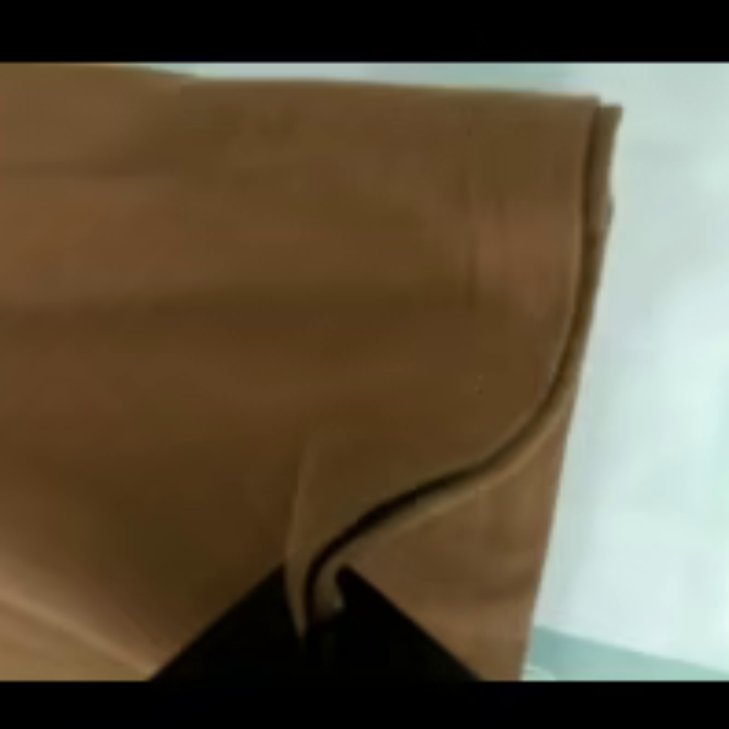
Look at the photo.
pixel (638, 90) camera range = 168 mm
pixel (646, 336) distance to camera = 188 mm
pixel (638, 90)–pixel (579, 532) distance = 105 mm
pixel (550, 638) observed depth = 233 mm
